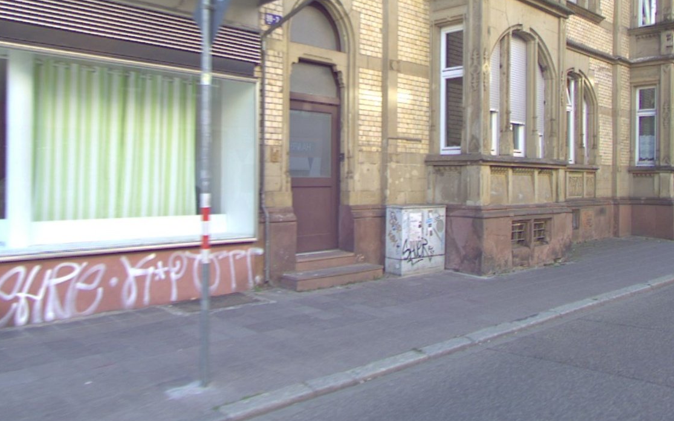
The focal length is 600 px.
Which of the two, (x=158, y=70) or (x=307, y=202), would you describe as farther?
(x=307, y=202)

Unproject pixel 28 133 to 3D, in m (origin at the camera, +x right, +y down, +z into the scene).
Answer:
(-3.15, -0.75, 5.80)

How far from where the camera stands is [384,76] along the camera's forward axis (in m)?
9.60

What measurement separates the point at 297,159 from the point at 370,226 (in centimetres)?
159

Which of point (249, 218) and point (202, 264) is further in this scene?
point (249, 218)

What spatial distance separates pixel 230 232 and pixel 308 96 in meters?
2.43

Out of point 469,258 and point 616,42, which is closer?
point 469,258

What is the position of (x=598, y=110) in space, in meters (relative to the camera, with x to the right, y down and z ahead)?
(6.58, -2.48, 15.99)

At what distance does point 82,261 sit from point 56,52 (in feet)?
6.79

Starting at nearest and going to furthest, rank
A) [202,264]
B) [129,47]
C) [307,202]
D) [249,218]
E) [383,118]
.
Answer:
[129,47] → [202,264] → [249,218] → [307,202] → [383,118]

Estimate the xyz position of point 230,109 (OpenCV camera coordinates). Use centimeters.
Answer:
(-145, -131, 796)

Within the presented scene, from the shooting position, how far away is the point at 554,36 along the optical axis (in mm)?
11559

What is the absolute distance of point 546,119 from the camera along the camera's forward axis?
11.9 m

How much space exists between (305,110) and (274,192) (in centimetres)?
139

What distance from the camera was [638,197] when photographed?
56.4 ft

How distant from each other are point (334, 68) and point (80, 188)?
4.26 metres

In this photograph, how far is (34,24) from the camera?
552 cm

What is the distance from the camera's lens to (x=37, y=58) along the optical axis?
609 cm

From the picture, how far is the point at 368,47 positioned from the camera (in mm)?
9336

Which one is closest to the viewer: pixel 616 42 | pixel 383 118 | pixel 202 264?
pixel 202 264

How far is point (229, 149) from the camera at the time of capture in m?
7.99

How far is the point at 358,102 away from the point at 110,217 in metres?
4.16

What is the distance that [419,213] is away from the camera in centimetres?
951
